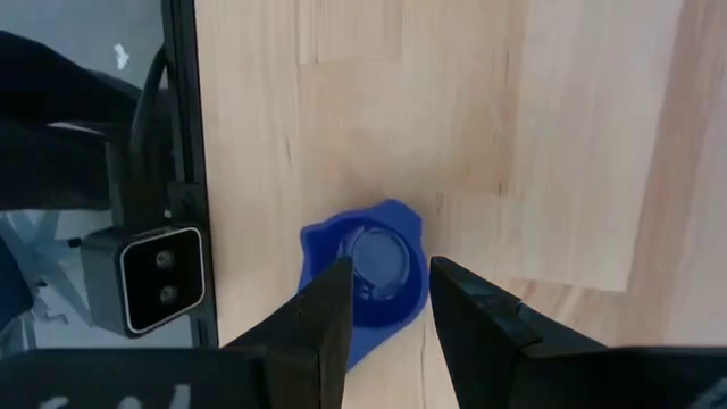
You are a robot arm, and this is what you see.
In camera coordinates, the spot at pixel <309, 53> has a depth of 0.159 m.
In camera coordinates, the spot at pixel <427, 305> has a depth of 0.164 m.
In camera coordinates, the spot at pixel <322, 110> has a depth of 0.162 m.
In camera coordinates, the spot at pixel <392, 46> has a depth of 0.147 m.
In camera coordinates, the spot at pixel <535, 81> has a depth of 0.132 m.
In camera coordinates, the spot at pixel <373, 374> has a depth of 0.182 m.
